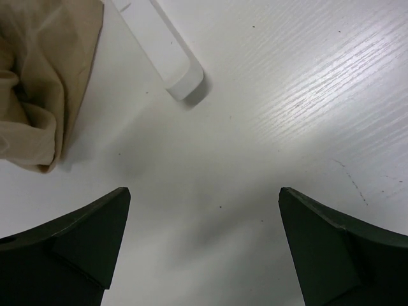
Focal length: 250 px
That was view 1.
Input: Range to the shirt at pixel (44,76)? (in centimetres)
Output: 26.9
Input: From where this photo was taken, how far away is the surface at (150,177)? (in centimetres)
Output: 23.8
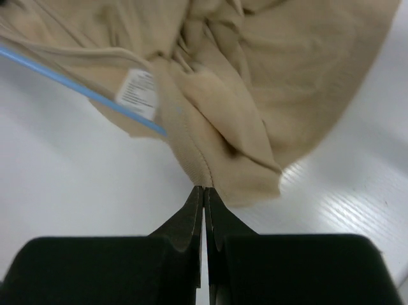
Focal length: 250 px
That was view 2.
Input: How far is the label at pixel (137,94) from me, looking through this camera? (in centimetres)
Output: 19.0
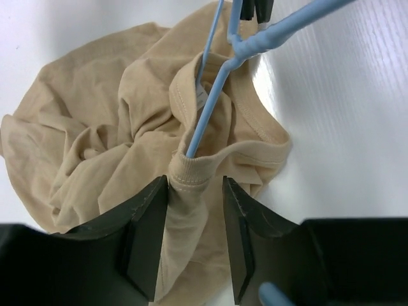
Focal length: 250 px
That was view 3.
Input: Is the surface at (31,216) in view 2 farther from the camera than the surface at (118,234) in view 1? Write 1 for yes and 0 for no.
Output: 1
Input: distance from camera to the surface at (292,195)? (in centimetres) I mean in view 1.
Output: 12.7
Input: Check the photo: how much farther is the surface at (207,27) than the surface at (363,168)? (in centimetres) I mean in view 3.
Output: 3.8
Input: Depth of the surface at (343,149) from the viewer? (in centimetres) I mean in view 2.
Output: 24.3
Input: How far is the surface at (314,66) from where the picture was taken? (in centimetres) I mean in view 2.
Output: 24.3
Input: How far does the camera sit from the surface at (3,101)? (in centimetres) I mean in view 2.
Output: 31.3
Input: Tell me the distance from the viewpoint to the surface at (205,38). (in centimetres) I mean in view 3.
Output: 25.1
